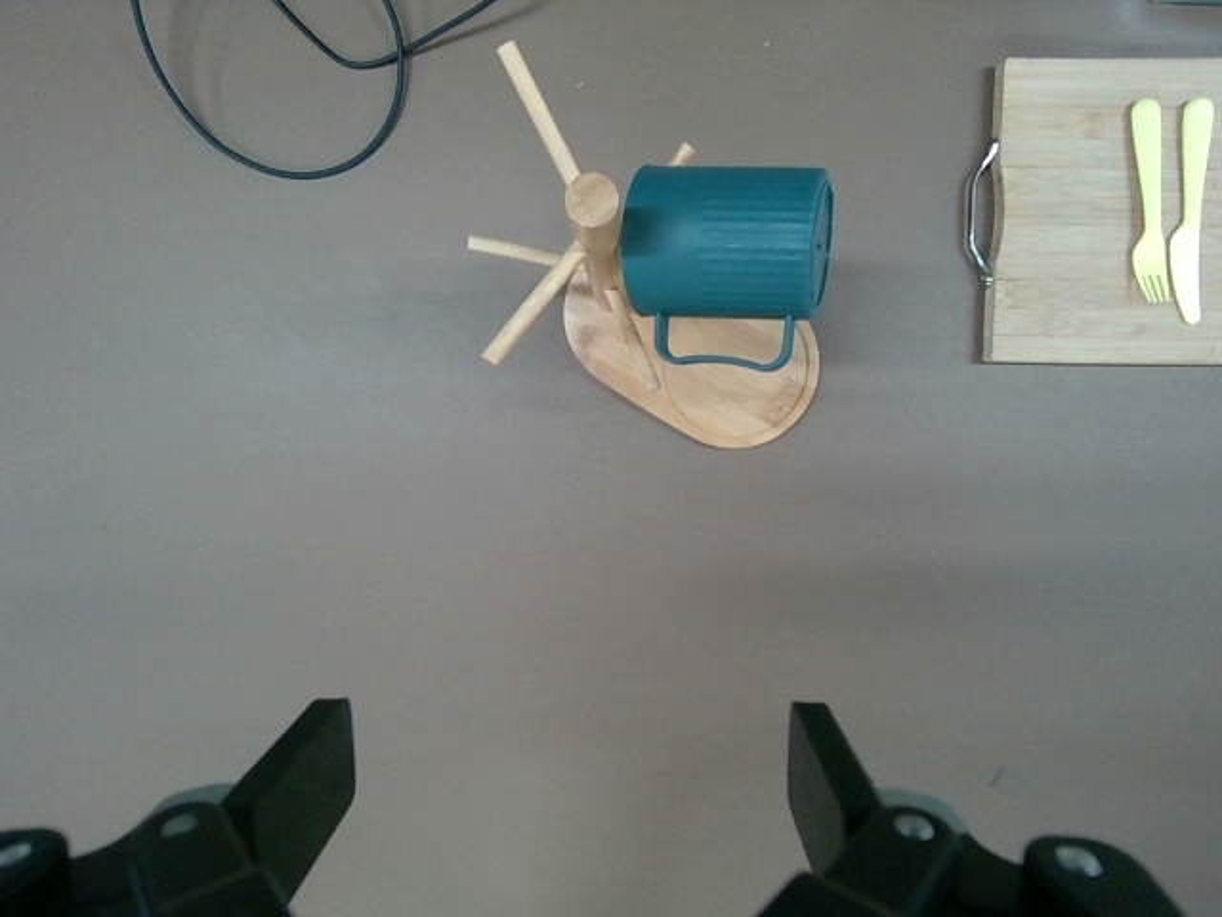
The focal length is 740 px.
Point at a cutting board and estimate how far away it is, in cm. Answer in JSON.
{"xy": [1062, 300], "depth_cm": 59.6}
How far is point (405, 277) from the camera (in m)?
0.619
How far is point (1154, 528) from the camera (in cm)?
62.4
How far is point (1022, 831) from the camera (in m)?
0.644
